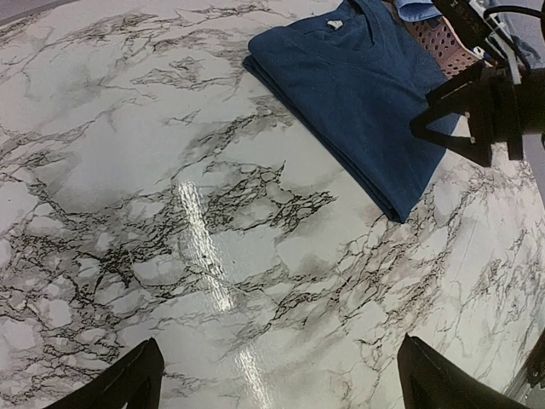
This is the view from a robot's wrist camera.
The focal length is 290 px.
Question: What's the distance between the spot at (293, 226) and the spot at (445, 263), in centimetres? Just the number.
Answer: 19.8

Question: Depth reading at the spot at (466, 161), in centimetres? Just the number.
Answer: 35.9

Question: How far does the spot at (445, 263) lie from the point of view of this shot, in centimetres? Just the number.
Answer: 29.5

